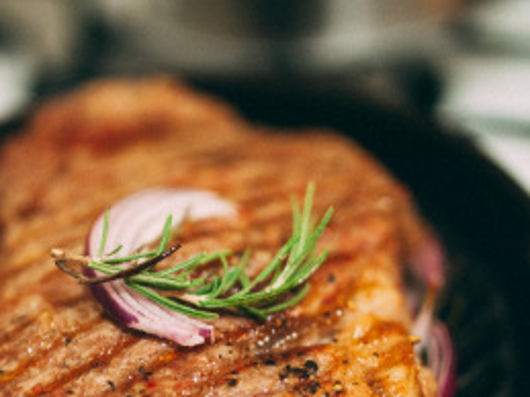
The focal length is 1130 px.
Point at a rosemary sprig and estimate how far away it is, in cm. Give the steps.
Location: (211, 271)
Opposite edges: (66, 273), (324, 260)
Span in pixels = sqrt((324 - 66)**2 + (273 - 260)**2) = 258 px
True span ~ 8.5 cm
Depth = focal length * true span / span in pixels = 1130 * 8.5 / 258 = 37.2 cm
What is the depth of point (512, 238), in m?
0.44
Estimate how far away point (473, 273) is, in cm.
45.5
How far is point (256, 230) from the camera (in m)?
0.41
